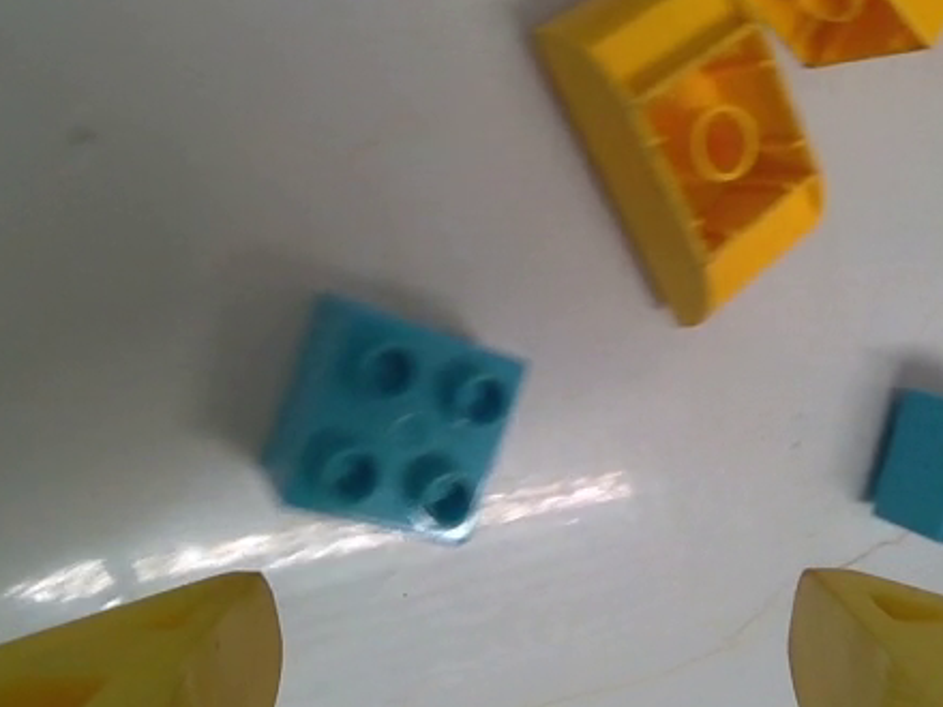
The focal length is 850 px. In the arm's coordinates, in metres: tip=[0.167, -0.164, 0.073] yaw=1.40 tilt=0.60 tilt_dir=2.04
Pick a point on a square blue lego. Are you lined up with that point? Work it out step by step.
Square blue lego: pixel (395, 414)
Where the gripper would land, going straight down: (407, 507)
Offset right in the image ≈ -0.002 m
Offset up in the image ≈ 0.015 m
Image right, in the arm's axes = (cos(yaw), sin(yaw)) = (cos(1.40), sin(1.40)) = (0.170, 0.985)
Image up, in the arm's axes = (-sin(yaw), cos(yaw)) = (-0.985, 0.170)
Move = offset right * image right + offset up * image up = -0.002 * (0.170, 0.985) + 0.015 * (-0.985, 0.170) = (-0.015, 0.001) m
New position = tip + move = (0.167, -0.164) + (-0.015, 0.001) = (0.152, -0.163) m
Length of the move = sqrt((-0.015)^2 + 0.001^2) = 0.015 m
Lined up (within 0.02 m)? 0.015 < 0.02, so yes
